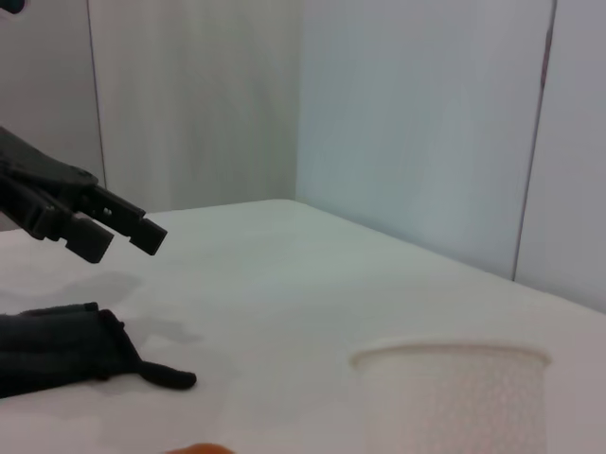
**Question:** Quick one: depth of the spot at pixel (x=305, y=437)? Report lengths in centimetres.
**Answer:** Somewhere near 29.9 cm.

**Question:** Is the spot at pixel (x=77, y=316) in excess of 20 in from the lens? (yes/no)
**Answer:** No.

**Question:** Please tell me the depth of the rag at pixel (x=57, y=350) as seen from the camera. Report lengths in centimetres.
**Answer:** Depth: 34.6 cm.

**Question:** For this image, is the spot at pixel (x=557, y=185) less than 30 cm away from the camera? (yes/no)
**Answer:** No.

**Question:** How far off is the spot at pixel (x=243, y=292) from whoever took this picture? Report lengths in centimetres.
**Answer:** 48.3 cm or so.

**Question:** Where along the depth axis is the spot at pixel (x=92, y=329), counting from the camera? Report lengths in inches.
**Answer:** It's about 14.0 in away.

